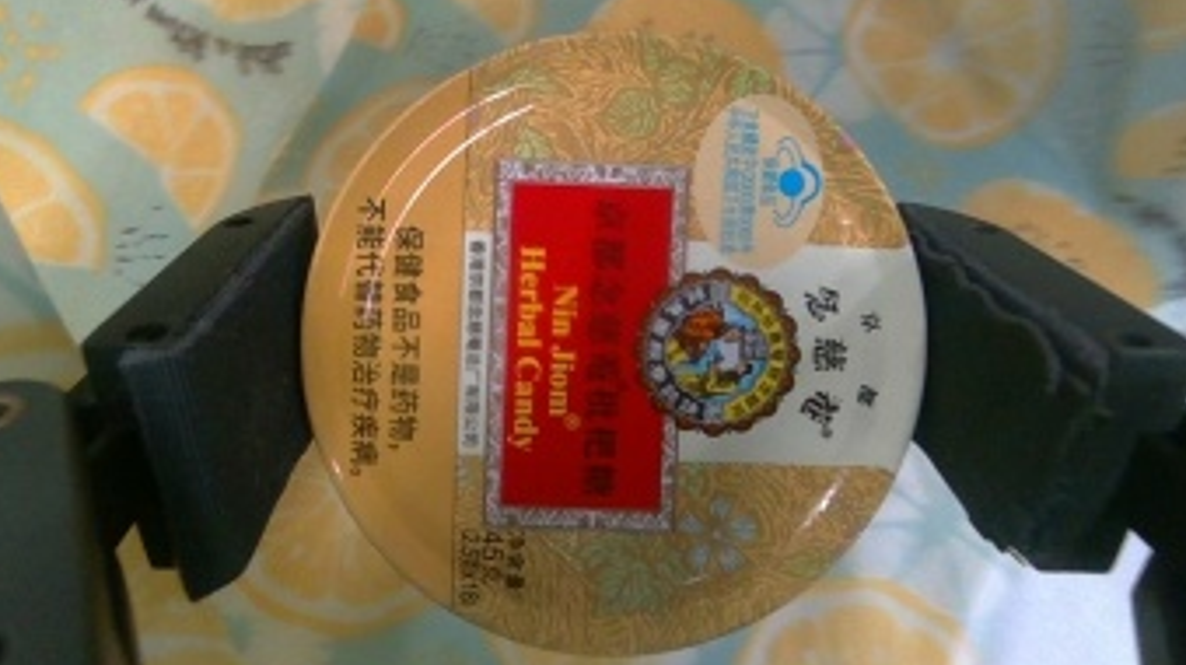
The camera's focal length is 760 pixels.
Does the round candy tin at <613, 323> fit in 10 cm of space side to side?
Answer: yes
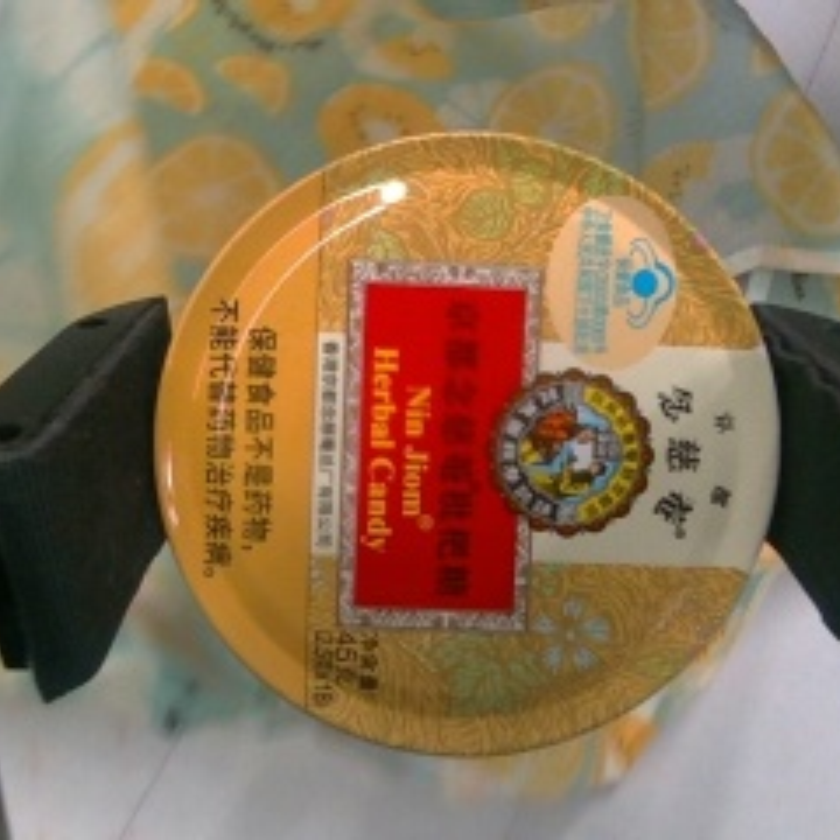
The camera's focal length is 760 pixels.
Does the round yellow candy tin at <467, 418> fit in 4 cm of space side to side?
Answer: no
